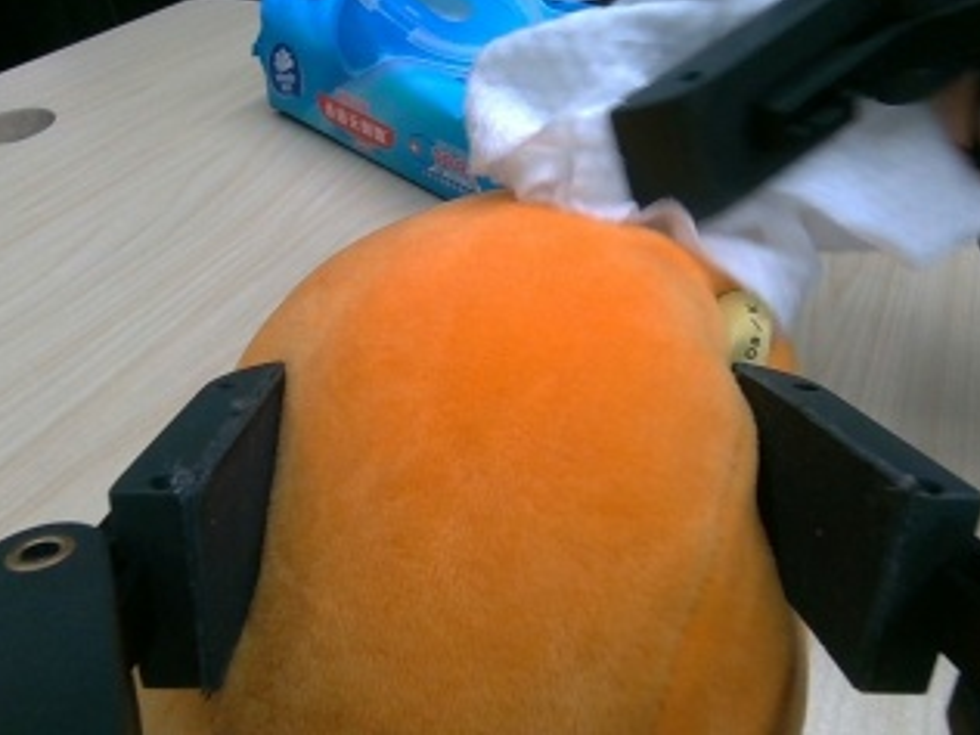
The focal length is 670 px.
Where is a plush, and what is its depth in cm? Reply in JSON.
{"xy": [522, 581], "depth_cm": 6.9}
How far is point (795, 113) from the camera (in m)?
0.096
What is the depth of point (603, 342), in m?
0.078
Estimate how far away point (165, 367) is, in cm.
24.3
